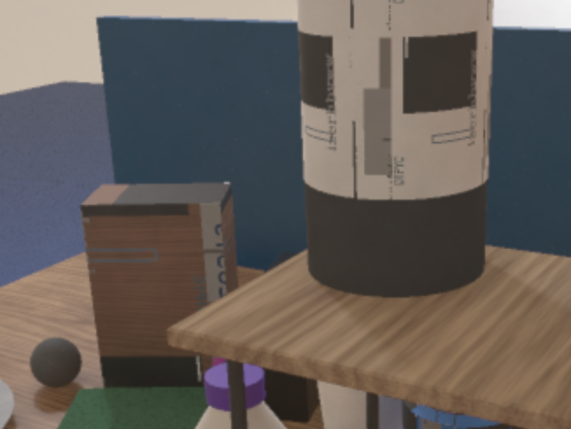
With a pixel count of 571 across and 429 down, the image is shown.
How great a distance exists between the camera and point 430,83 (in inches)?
13.79

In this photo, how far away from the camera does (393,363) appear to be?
317 millimetres

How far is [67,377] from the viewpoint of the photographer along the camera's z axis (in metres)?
0.799

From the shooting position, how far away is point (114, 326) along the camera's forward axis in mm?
736

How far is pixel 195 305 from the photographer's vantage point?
2.380 ft
